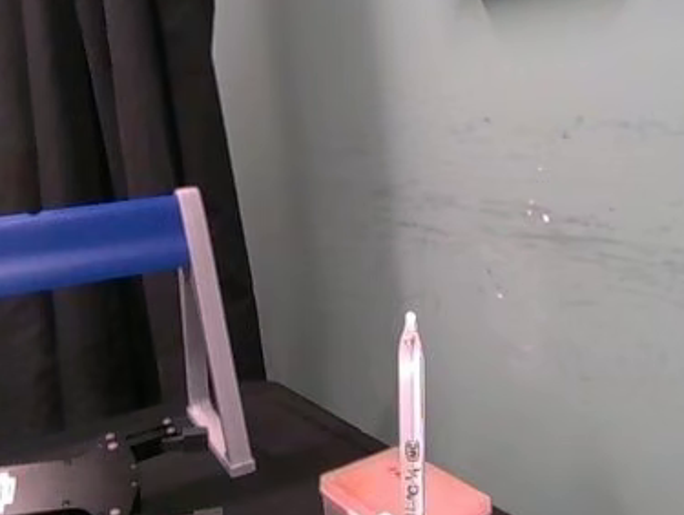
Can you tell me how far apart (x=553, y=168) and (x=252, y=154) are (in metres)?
0.803

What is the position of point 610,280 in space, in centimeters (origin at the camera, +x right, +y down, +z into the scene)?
(29.8, 2.6, 78.7)

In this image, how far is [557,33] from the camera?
79.1cm

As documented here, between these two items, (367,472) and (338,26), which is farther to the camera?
(338,26)

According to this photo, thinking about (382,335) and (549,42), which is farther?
(382,335)

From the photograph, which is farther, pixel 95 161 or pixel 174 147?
pixel 95 161

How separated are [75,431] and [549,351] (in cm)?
57.5

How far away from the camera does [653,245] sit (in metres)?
0.732

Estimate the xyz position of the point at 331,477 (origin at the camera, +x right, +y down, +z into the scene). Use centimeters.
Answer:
(-0.9, 17.8, 57.4)

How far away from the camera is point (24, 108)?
1.171 meters

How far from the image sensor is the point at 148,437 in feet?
1.672

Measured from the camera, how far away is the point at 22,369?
119.9cm

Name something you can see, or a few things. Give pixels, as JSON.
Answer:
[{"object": "rod", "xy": [409, 451]}]

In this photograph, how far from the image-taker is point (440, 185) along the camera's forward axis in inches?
39.58

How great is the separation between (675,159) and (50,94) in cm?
88.3

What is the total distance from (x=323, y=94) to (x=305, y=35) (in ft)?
0.352

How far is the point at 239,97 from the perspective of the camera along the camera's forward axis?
149.6 cm

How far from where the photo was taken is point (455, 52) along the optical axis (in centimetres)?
93.2
